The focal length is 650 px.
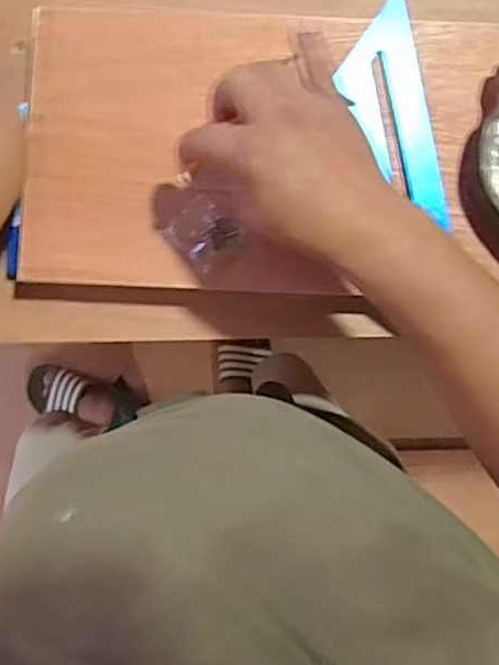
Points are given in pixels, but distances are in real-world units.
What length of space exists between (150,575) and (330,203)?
0.205 m

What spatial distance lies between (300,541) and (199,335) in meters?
0.270

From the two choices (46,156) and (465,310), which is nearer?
(465,310)

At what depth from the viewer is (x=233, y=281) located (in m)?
0.478

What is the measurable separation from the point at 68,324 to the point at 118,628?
11.92 inches

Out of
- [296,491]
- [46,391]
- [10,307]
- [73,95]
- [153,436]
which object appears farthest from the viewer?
[46,391]

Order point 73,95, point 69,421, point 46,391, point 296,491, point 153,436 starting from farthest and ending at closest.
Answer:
1. point 46,391
2. point 69,421
3. point 73,95
4. point 153,436
5. point 296,491

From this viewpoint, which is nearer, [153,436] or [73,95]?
[153,436]

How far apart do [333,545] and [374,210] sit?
17.8cm

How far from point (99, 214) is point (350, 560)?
30.7 cm

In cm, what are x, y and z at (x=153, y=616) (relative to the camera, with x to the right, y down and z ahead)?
(-3.6, 10.1, 25.4)

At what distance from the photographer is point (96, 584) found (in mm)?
272

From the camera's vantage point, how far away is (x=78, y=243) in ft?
1.560

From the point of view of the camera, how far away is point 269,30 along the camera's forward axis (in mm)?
463

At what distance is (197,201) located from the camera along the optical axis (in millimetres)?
466

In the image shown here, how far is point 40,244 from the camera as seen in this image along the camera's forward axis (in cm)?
47.0

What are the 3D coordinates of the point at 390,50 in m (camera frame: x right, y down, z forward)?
(0.105, -0.210, 0.469)

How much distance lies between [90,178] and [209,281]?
117 millimetres

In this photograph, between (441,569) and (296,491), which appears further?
(296,491)

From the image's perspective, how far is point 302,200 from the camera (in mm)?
357

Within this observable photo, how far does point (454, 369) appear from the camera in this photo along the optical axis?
37.6 centimetres

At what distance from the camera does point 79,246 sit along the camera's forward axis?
1.562 ft

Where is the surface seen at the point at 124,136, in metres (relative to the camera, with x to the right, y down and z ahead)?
(-0.092, -0.145, 0.464)
